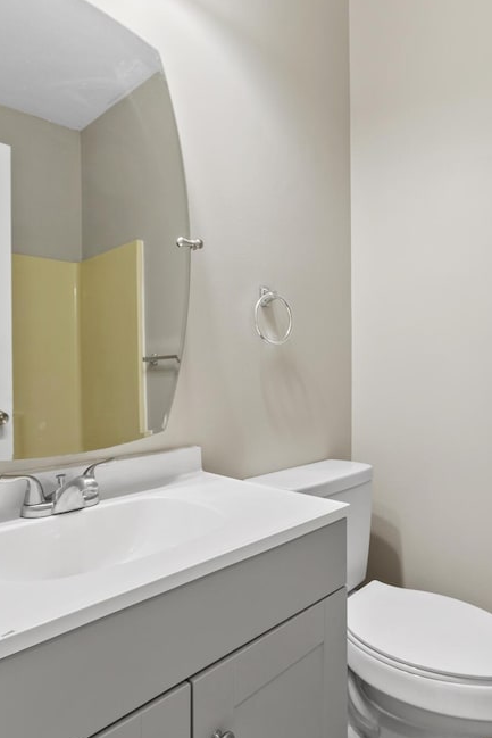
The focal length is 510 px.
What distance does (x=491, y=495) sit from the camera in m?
1.51

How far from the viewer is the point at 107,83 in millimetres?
1138

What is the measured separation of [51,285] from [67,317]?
0.07m

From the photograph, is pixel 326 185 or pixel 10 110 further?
pixel 326 185

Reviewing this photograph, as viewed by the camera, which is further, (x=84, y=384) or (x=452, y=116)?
(x=452, y=116)

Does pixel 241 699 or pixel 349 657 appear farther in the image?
pixel 349 657

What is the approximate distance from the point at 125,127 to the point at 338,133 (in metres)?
0.93

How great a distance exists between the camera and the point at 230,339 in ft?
4.63

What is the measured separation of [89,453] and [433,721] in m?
0.92

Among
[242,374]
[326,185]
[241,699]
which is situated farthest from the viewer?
[326,185]

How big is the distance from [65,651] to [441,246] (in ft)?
4.95

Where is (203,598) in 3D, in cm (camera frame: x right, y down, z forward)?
(-6, 32, 73)

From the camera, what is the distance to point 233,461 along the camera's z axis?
1411mm

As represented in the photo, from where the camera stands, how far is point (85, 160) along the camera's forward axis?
1086 millimetres

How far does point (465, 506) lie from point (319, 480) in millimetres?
524

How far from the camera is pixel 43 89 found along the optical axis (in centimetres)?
104

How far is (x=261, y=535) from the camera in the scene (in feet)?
2.64

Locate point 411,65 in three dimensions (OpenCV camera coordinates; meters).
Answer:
(0.56, -1.02, 1.70)

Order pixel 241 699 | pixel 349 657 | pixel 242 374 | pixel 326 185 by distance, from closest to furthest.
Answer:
1. pixel 241 699
2. pixel 349 657
3. pixel 242 374
4. pixel 326 185

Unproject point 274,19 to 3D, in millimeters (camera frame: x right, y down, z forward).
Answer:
(90, -1063, 1572)

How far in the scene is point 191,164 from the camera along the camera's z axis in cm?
133

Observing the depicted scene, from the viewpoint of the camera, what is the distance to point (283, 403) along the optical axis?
5.13ft

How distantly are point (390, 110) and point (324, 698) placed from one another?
5.73ft
